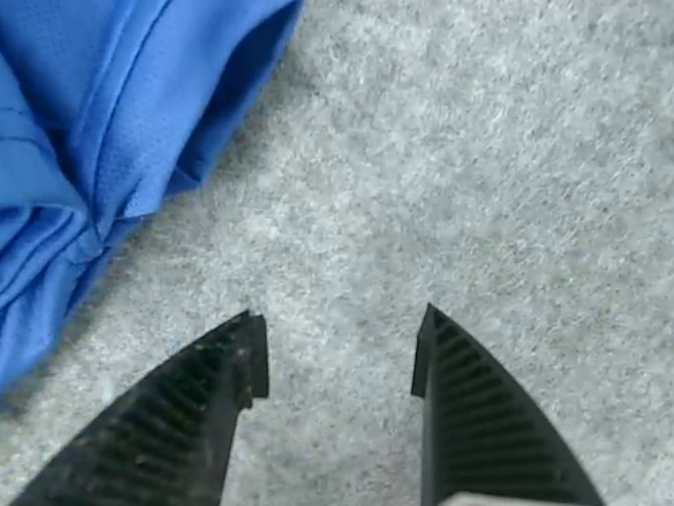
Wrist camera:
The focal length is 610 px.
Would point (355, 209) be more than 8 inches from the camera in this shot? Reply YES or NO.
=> NO
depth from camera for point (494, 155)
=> About 16.0 centimetres.
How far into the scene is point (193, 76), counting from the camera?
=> 12.4 centimetres, roughly.
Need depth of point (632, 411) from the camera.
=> 19.2 centimetres, roughly.
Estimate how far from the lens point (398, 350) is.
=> About 17.3 centimetres from the camera.
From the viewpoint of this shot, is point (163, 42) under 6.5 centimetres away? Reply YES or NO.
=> NO
